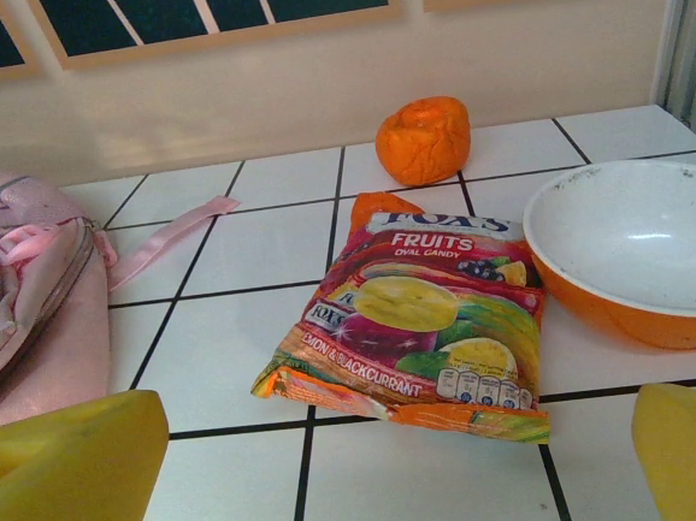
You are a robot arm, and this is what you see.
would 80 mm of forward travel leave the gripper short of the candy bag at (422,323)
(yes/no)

Yes

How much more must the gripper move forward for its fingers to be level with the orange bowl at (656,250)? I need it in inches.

I'd say 5.8 in.

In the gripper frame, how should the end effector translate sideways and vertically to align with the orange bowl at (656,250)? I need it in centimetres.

In the gripper frame, pointing the fingers straight at the orange bowl at (656,250) calls for a shift of 13.7 cm to the right and 4.2 cm down.

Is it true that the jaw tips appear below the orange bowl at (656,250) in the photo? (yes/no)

Yes.

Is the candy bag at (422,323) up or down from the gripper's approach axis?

For pointing at the candy bag at (422,323), the required vertical shift in the tool frame is down.

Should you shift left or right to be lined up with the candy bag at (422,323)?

I'd say right.

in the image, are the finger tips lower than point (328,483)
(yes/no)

No.

